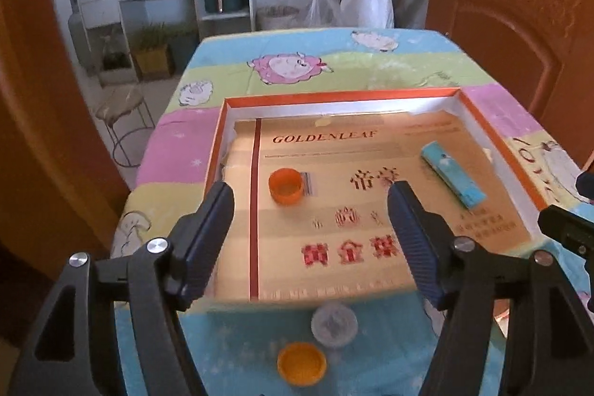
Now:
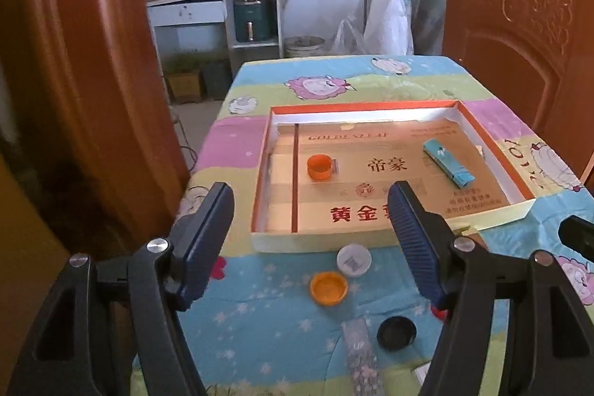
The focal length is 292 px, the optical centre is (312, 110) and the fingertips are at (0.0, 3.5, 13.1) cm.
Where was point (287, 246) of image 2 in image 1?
[245, 302]
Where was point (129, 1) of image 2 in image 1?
out of view
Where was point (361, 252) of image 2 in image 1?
[343, 313]
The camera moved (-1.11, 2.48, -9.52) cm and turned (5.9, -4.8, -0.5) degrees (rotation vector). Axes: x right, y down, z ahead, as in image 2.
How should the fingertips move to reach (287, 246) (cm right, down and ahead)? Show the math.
In image 1: (245, 302)
Lens distortion: too large to triangulate
Estimated depth ≈ 24.1 cm
Right of the camera ≈ -2.3 cm
Down from the camera ≈ 12.2 cm
Offset = (right, down, depth) − fingertips = (-2.3, 12.2, 24.1) − (0.0, 3.5, 13.1) = (-2.3, 8.7, 11.0) cm
Between the fingers? no
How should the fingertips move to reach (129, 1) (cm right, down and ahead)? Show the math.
In image 1: out of view, so can't triangulate
Estimated depth ≈ 21.4 cm
Right of the camera ≈ -16.7 cm
Down from the camera ≈ -9.9 cm
Offset = (right, down, depth) − fingertips = (-16.7, -9.9, 21.4) − (0.0, 3.5, 13.1) = (-16.7, -13.4, 8.3) cm
Between the fingers? no
